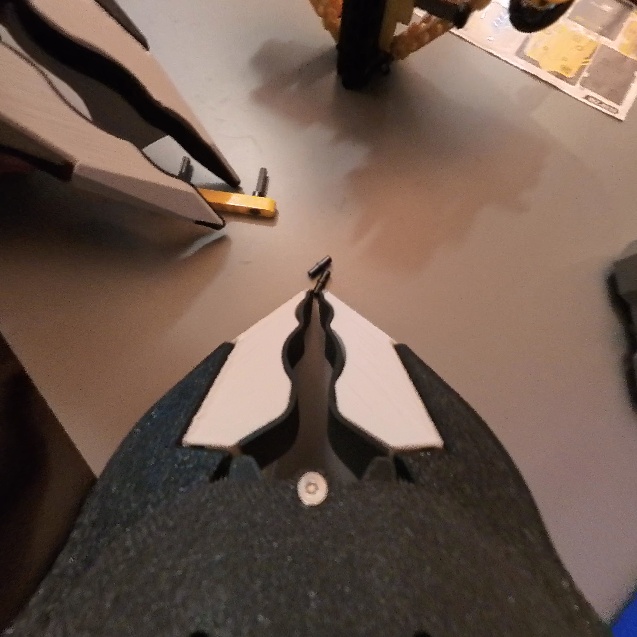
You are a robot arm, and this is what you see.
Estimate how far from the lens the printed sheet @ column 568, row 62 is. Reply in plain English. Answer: 0.206 meters from the camera.
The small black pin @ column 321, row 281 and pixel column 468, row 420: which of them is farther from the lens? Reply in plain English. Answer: The small black pin @ column 321, row 281 is the farther one.
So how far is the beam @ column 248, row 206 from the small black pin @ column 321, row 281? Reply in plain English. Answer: That's roughly 0.062 meters.
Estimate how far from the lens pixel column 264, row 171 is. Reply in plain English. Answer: The depth is 0.169 meters.
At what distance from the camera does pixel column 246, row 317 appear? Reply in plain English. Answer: Maybe 0.152 meters.
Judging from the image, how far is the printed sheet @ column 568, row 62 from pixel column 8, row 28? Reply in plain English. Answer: ~0.344 meters
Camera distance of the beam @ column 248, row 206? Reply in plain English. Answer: It's about 0.159 meters away.
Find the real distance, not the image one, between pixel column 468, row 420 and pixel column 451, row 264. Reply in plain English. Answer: Roughly 0.121 meters in a straight line.
